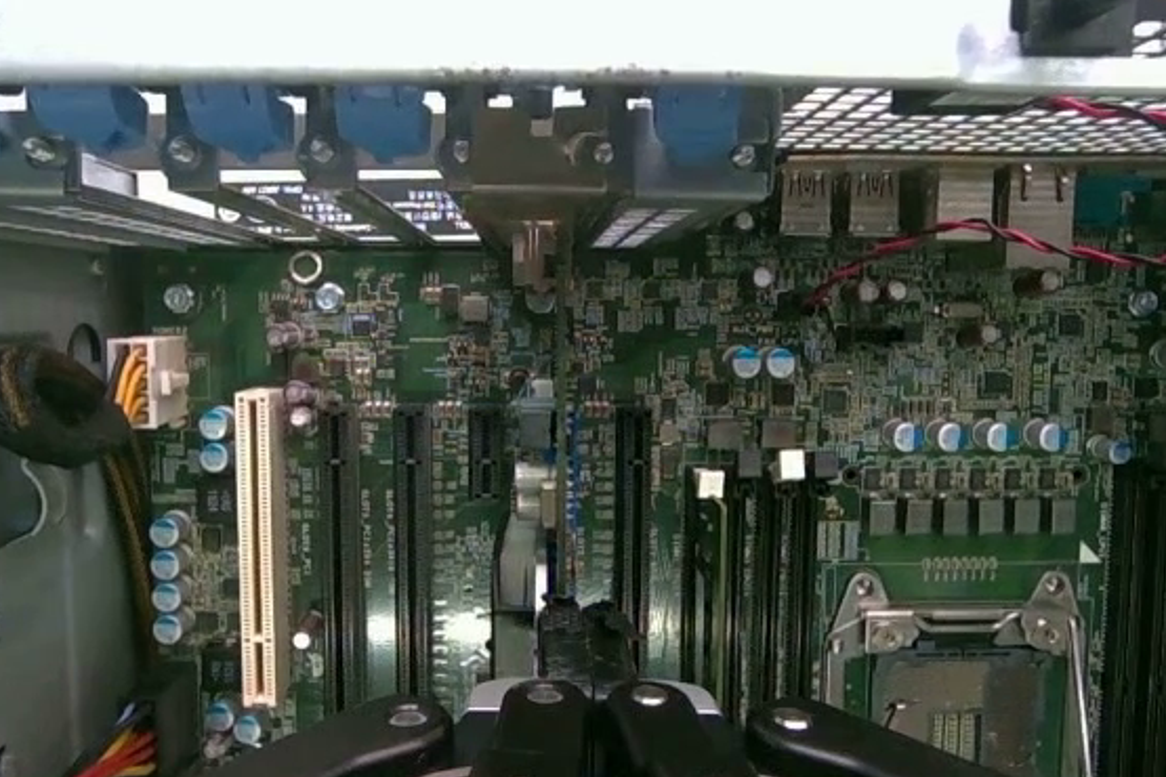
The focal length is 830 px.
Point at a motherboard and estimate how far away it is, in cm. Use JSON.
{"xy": [826, 469], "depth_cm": 21.9}
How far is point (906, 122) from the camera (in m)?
0.162
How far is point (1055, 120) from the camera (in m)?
0.157
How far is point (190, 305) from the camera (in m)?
0.229
